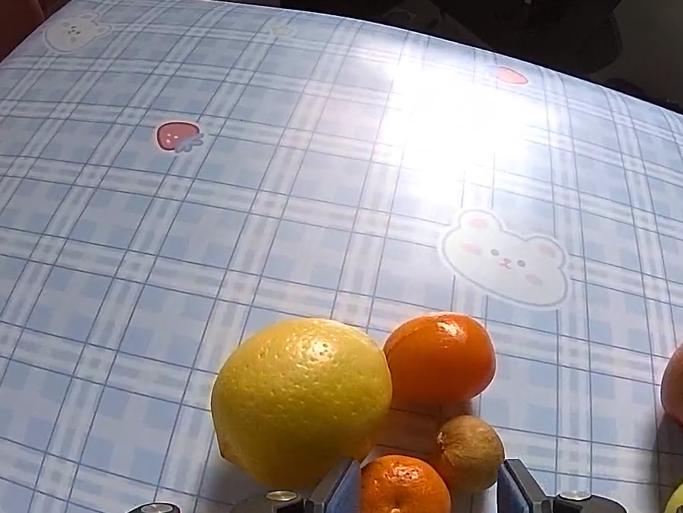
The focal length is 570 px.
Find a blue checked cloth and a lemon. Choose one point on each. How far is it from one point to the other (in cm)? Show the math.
Blue checked cloth: at (170, 177), depth ≈ 25.9 cm
Lemon: at (300, 396), depth ≈ 16.8 cm
Offset in the image plane ≈ 13.5 cm
Depth offset = 25.9 − 16.8 = 9.1 cm
Distance = √(offset in the image plane² + depth offset²) = √(13.5² + 9.1²) = 16.3 cm
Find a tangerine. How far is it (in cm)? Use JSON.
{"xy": [405, 498], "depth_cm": 17.8}
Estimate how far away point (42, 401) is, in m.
0.19
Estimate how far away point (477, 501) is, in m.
0.21
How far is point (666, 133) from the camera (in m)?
0.37
